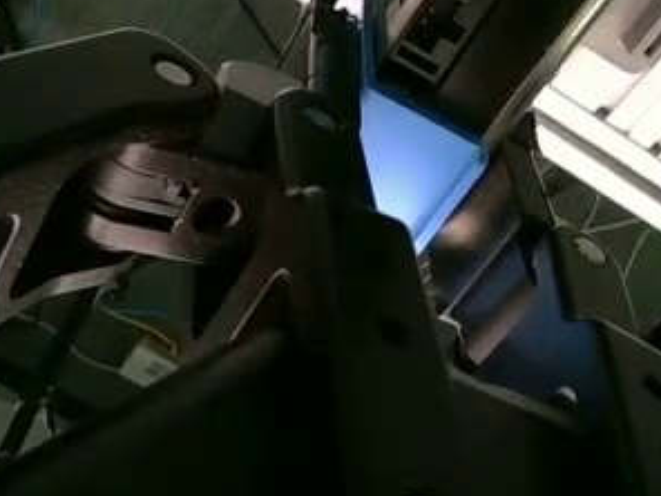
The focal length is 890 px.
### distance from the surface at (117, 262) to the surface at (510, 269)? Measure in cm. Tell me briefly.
My estimate is 5.6cm.

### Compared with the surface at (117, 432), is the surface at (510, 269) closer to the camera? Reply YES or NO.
NO

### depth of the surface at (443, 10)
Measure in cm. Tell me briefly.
It's 13.0cm away.

